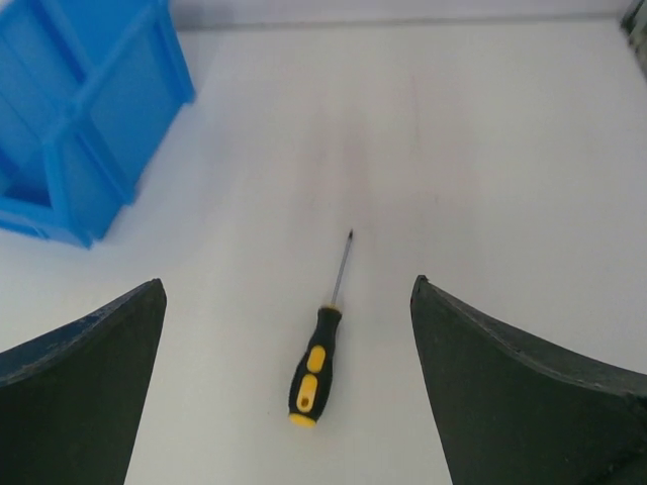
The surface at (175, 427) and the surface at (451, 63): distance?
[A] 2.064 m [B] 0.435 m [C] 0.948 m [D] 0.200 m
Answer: [B]
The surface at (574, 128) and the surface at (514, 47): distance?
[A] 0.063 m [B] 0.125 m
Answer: [B]
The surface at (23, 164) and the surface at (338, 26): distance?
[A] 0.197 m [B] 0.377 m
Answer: [B]
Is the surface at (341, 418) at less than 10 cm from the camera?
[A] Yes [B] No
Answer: [B]
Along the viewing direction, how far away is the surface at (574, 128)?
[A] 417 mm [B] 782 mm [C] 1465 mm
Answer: [A]
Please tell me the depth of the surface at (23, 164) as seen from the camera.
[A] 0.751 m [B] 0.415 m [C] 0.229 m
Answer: [B]
